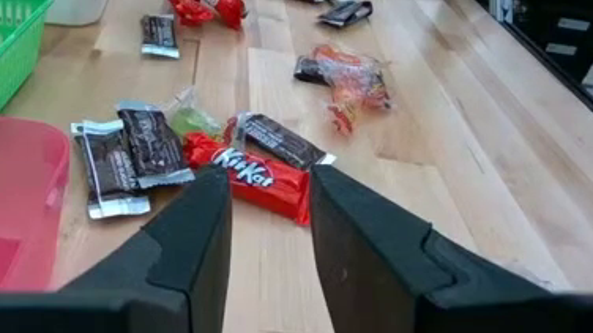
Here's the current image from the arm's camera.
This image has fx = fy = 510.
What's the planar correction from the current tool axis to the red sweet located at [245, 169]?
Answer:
0.1 cm to the right; 8.5 cm down.
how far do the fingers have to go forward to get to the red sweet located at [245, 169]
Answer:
About 16.6 cm.
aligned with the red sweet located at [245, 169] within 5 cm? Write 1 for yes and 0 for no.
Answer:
0
